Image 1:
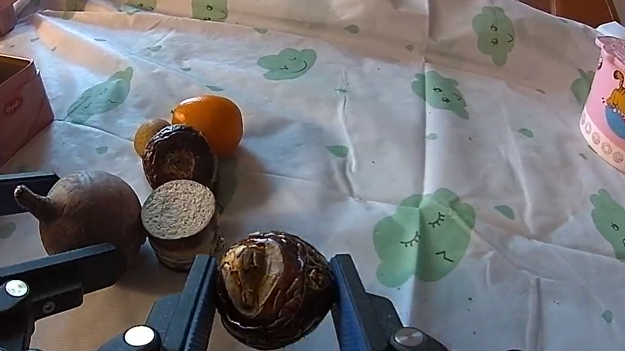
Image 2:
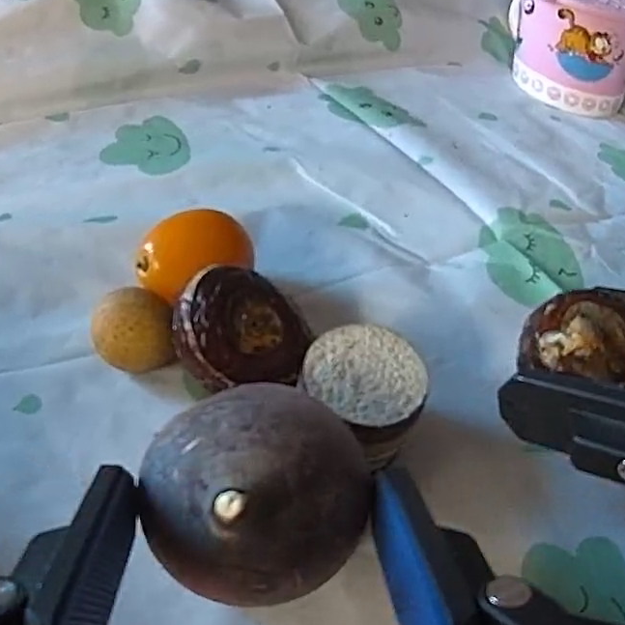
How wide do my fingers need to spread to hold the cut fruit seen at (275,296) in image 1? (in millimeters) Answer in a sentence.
In reality, the cut fruit seen at (275,296) in image 1 is 34 mm wide.
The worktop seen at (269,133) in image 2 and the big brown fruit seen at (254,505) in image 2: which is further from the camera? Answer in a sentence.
Of the worktop seen at (269,133) in image 2 and the big brown fruit seen at (254,505) in image 2, the more distant from the viewpoint is the worktop.
